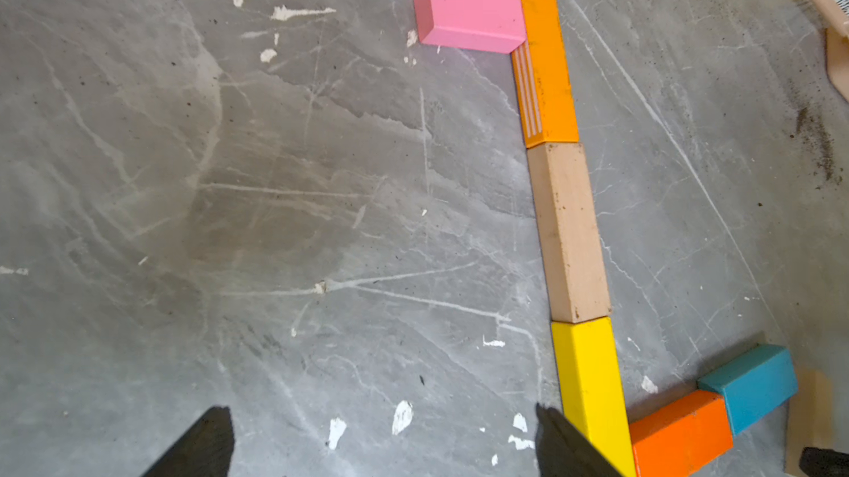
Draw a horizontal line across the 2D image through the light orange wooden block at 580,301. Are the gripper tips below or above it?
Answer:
Below
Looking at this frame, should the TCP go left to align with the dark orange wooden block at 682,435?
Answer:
No
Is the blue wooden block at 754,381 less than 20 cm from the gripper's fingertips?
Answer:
No
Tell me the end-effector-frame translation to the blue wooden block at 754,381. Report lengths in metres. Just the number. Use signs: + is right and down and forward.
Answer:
(+0.246, +0.116, +0.112)
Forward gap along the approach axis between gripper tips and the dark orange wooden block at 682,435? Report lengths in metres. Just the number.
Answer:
0.075
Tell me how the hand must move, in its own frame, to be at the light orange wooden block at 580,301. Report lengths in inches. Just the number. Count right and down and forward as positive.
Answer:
(+4.1, +1.5, +3.7)
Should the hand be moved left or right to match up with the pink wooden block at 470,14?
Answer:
right
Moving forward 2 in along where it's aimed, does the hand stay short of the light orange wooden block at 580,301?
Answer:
Yes
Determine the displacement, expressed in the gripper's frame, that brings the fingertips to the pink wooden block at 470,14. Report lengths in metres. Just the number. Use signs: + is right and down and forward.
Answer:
(+0.047, -0.085, +0.153)
